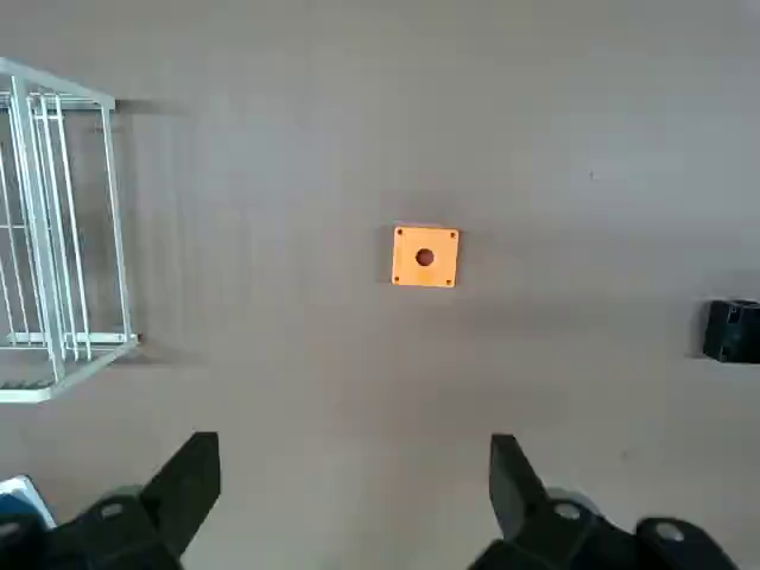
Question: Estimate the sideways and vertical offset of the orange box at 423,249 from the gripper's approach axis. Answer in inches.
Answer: right 2.0 and up 1.9

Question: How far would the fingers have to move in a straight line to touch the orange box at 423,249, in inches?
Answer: 16.8

